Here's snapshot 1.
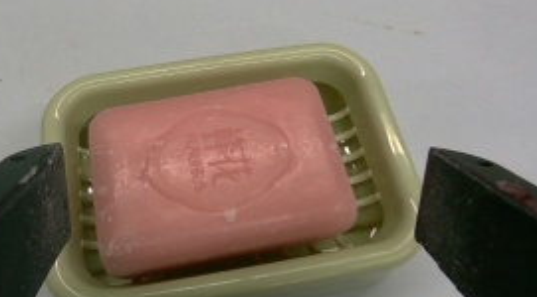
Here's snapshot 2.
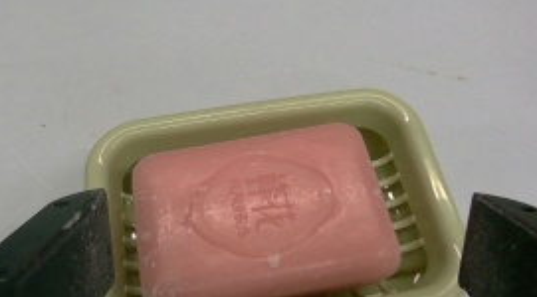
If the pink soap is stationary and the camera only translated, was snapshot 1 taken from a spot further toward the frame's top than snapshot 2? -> no
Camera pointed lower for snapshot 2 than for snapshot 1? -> no
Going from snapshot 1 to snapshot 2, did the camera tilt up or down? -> up
